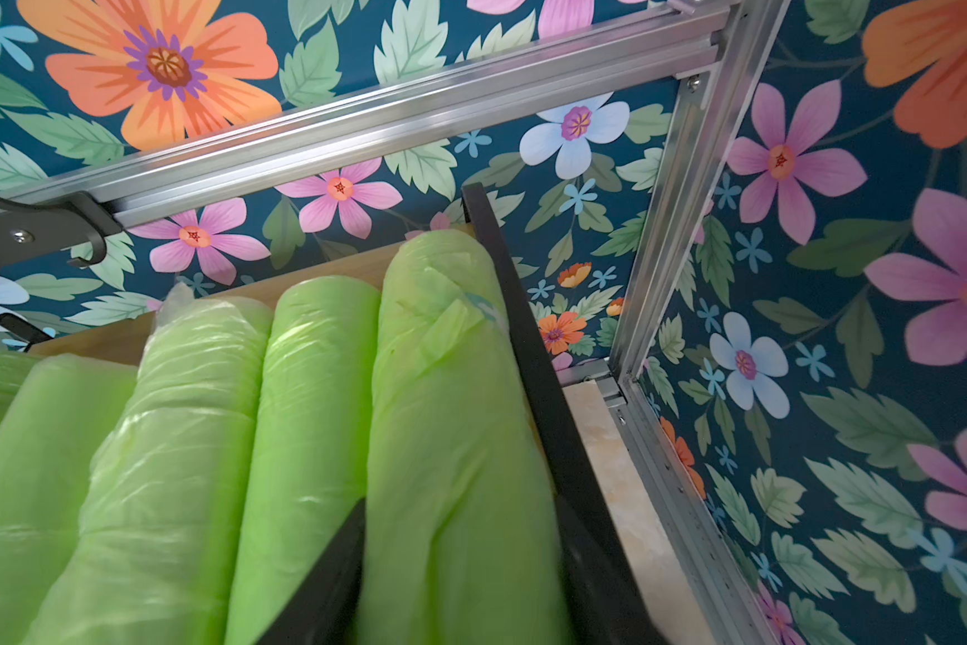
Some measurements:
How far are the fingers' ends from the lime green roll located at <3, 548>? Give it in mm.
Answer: That's about 139 mm.
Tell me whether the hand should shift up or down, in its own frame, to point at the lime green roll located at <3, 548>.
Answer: Move down.
